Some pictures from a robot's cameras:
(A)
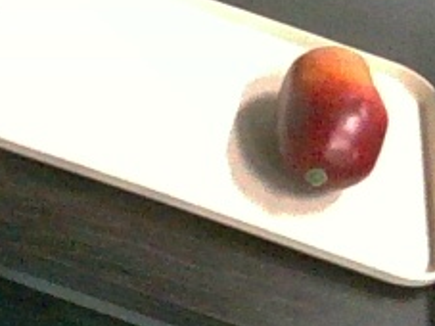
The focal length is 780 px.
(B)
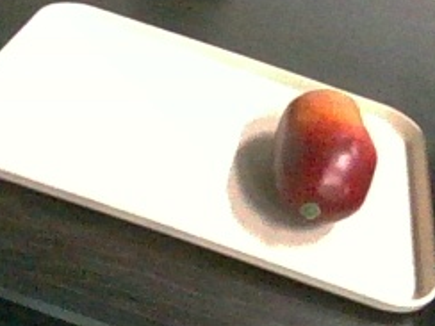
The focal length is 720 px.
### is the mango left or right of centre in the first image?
Right

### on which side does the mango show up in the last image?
Right

